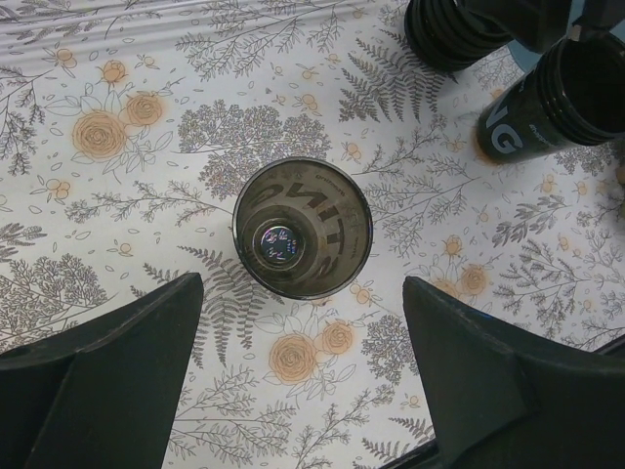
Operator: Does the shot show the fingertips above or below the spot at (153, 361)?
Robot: Above.
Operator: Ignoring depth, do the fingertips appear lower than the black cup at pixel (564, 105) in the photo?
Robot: Yes.
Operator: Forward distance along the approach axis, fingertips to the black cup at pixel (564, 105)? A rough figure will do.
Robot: Approx. 17 centimeters.
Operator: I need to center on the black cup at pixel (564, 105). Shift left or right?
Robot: Right.
